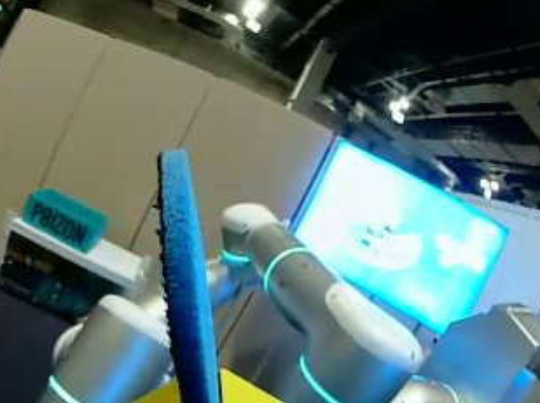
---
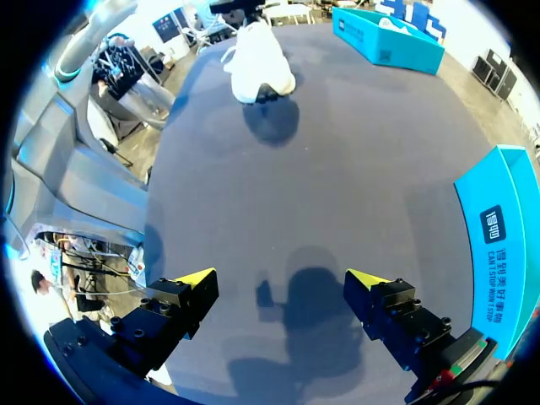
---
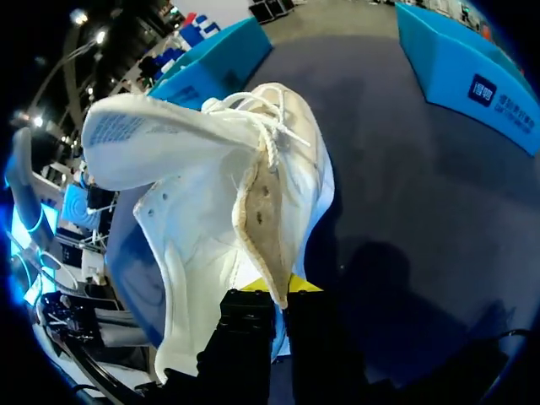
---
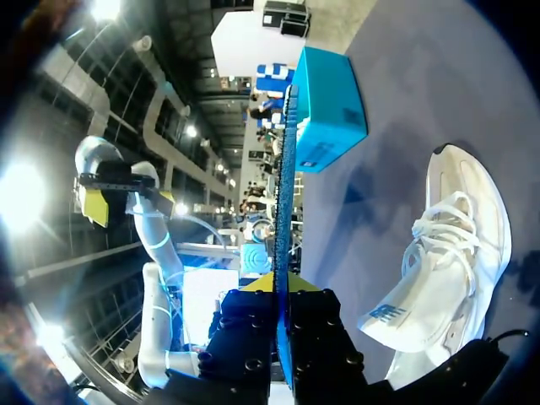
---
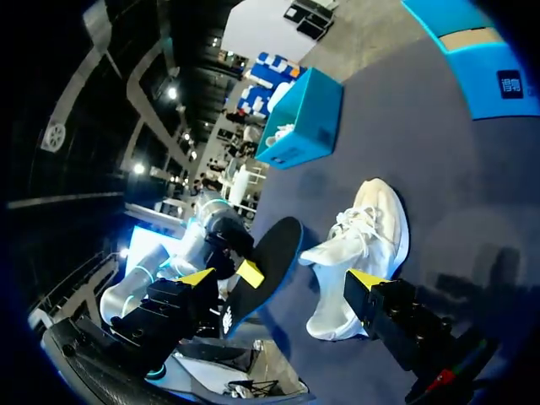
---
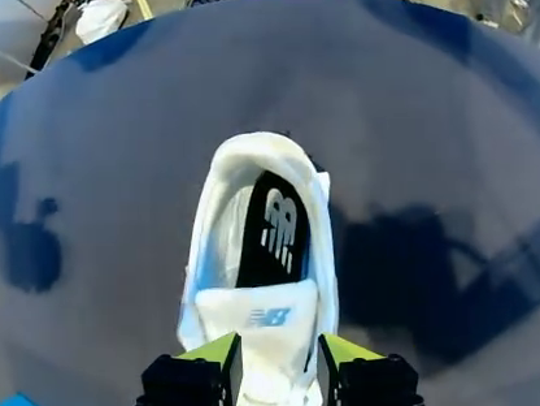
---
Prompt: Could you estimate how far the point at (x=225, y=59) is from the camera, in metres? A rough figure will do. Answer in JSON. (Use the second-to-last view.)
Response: {"answer_m": 4.7}

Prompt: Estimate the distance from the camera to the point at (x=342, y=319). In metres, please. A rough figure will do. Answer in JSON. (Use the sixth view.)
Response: {"answer_m": 0.2}

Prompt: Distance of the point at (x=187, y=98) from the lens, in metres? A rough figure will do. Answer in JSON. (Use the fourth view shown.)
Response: {"answer_m": 5.4}

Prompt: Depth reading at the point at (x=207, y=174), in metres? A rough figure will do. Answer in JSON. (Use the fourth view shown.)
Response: {"answer_m": 7.2}

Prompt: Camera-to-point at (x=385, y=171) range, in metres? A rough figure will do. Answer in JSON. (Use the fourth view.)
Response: {"answer_m": 0.3}

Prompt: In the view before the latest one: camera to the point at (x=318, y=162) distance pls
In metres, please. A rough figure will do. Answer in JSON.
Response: {"answer_m": 0.6}

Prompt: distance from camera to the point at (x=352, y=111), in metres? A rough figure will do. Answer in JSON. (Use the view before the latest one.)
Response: {"answer_m": 0.5}

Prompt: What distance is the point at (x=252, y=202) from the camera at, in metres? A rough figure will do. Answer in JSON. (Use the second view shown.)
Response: {"answer_m": 0.3}

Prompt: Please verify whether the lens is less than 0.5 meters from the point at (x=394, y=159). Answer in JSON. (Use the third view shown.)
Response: {"answer": true}

